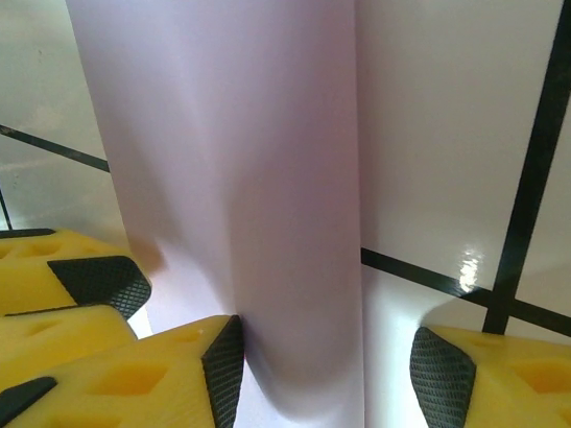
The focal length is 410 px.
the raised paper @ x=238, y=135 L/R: left
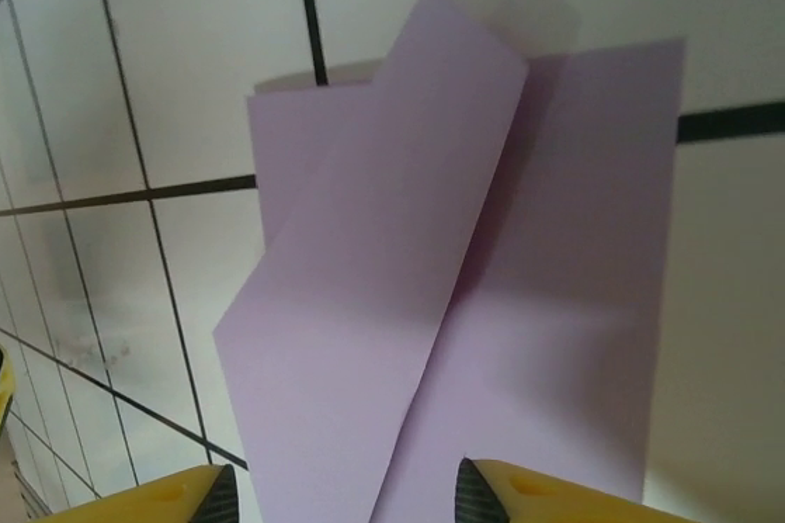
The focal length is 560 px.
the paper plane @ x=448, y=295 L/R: right
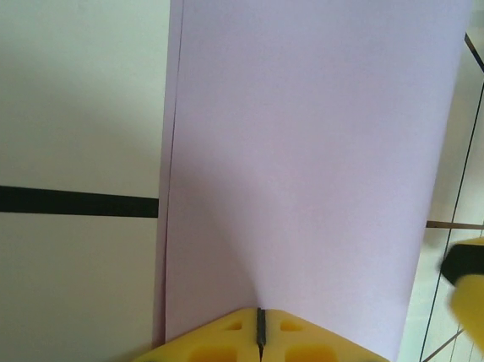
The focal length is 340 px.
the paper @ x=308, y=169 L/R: right
